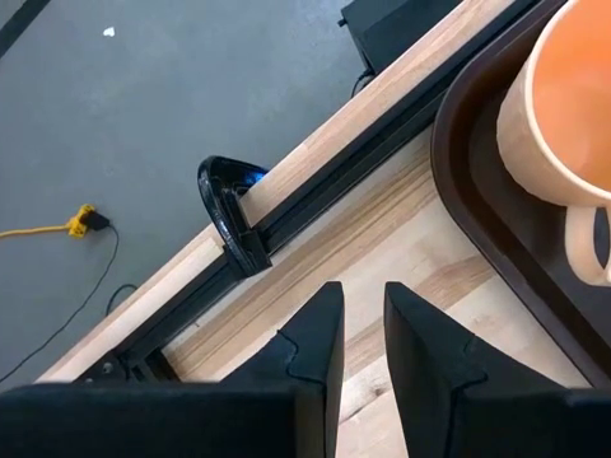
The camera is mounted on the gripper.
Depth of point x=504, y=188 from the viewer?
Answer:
That's 23.4 centimetres.
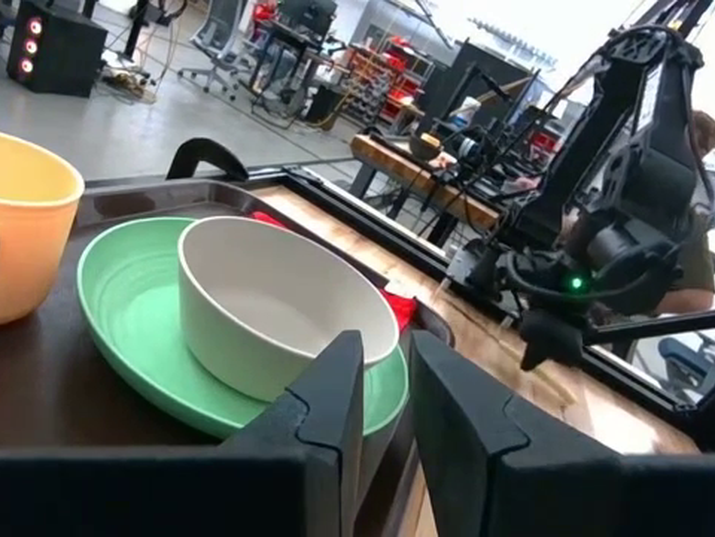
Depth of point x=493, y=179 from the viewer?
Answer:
That's 203.5 centimetres.
